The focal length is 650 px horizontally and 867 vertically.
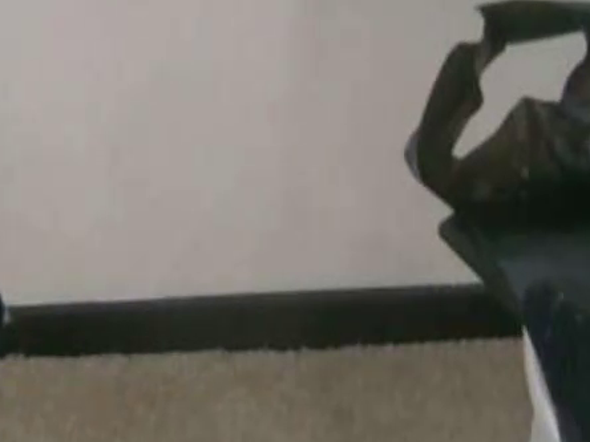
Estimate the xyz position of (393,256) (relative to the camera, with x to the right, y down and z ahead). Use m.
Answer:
(0.096, 0.027, 0.661)

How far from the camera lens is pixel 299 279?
2.200ft

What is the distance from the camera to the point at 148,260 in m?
0.65

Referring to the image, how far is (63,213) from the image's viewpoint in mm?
624

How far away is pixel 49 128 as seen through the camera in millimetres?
582

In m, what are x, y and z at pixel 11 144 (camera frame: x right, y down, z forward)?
(-0.269, -0.055, 0.587)

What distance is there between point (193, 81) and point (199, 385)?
241 mm

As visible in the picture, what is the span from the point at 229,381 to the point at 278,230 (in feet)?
0.43

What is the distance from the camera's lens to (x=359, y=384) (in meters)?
0.67

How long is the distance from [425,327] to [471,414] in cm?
8.1

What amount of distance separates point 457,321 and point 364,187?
156 millimetres

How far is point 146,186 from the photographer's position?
614 mm

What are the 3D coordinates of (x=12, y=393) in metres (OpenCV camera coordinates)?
(-0.302, 0.139, 0.659)

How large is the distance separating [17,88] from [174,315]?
0.774 feet

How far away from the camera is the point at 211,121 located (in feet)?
1.93

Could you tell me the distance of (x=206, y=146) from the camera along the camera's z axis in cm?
59.8

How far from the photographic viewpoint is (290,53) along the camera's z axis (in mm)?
562

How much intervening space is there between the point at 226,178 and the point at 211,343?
151mm
